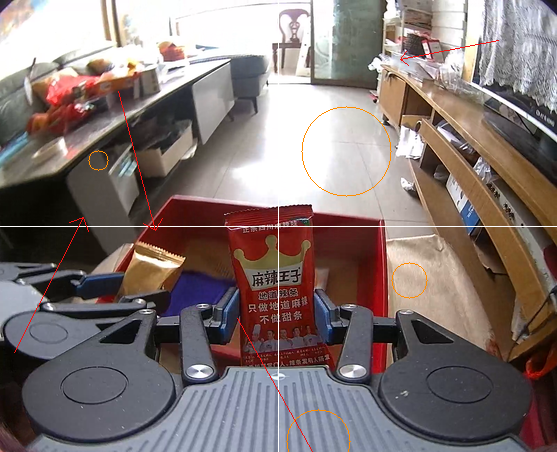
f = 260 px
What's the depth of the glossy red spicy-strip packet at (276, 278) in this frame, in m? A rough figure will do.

0.14 m

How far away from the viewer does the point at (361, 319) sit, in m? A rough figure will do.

0.09 m

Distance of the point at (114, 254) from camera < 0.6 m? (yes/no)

Yes

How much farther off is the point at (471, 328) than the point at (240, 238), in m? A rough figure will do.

0.09 m

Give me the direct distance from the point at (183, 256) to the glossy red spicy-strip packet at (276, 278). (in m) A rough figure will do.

0.24 m

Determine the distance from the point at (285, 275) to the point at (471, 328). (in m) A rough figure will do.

0.27 m

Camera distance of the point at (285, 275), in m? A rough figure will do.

0.14 m

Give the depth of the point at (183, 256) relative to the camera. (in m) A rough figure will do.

0.35 m

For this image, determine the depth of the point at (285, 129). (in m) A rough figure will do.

1.32 m

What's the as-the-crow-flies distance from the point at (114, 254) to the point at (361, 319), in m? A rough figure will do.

0.39 m

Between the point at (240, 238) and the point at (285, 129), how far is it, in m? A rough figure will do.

1.30 m

